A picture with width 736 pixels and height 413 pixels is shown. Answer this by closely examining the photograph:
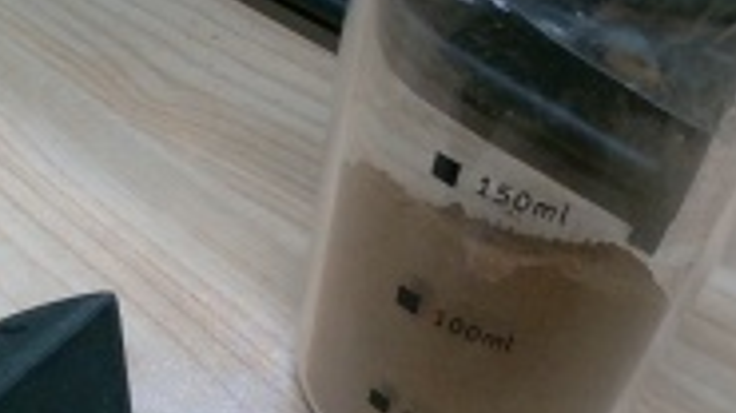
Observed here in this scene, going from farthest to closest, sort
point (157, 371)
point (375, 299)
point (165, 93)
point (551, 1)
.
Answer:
point (165, 93)
point (157, 371)
point (375, 299)
point (551, 1)

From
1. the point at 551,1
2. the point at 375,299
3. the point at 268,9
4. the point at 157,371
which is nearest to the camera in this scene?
the point at 551,1

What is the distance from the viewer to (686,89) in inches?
2.80

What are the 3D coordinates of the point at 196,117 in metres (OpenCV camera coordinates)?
(-0.032, -0.017, 0.170)

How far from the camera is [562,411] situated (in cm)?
9.9

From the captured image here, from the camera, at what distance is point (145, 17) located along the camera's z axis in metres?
0.19

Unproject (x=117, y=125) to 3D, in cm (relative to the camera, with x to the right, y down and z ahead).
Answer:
(-4.5, -1.5, 16.5)

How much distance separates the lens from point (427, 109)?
8.1 cm

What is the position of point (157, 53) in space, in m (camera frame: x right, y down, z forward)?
(-0.042, -0.031, 0.185)

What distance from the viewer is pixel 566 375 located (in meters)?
0.09

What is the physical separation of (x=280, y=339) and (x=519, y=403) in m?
0.05

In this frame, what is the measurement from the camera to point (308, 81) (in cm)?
18.6

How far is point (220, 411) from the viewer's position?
0.394ft

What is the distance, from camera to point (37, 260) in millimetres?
137

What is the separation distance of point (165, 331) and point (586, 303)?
0.07 metres

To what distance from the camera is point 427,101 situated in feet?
0.27

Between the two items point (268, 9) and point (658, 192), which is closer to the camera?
point (658, 192)

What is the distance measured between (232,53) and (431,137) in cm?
11.5

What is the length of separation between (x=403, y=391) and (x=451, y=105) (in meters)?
0.04

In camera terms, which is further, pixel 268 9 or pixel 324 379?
pixel 268 9

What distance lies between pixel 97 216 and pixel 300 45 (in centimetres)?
6.9

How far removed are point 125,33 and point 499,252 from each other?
5.04 inches
